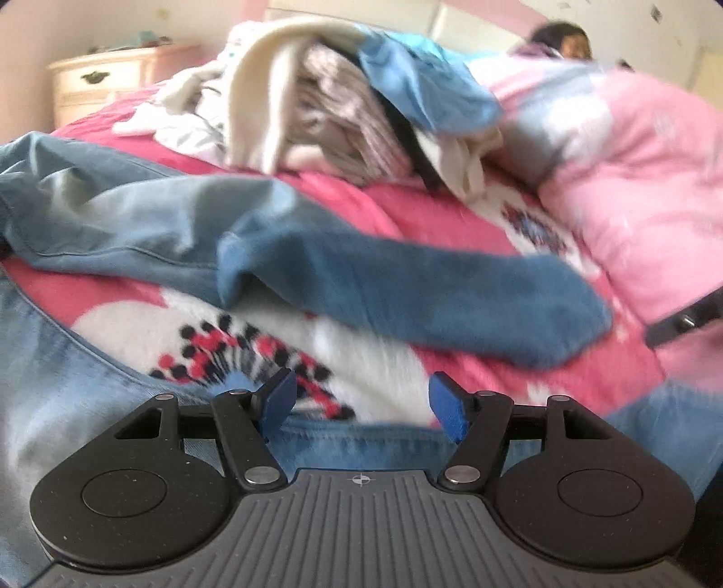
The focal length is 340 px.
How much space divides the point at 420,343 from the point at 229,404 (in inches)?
6.59

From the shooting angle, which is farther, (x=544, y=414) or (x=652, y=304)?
(x=652, y=304)

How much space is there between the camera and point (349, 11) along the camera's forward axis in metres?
0.880

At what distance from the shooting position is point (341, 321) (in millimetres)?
234

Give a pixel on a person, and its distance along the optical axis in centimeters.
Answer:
[565, 41], 77.9 centimeters

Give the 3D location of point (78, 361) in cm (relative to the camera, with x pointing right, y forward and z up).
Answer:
(-17.6, 15.2, -3.9)

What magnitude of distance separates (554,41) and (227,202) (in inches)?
50.00

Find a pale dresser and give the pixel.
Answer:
(105, 87)

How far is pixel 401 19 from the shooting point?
0.905 metres

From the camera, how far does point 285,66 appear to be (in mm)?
314

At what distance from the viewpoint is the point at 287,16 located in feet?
2.885

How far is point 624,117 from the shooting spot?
0.363m

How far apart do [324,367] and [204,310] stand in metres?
0.089

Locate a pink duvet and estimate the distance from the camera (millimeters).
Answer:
(633, 159), 377 millimeters

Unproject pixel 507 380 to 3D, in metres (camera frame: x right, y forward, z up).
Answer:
(0.108, 0.235, -0.061)

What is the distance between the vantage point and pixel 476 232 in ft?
1.275

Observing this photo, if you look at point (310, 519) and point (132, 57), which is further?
point (132, 57)

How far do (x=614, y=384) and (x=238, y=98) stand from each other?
51.1 cm

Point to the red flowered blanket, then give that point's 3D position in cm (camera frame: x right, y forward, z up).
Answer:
(475, 213), at (14.8, 42.7, 11.2)

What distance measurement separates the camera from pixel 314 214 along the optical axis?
0.252 metres

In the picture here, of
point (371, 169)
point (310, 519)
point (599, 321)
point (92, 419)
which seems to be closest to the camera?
point (310, 519)
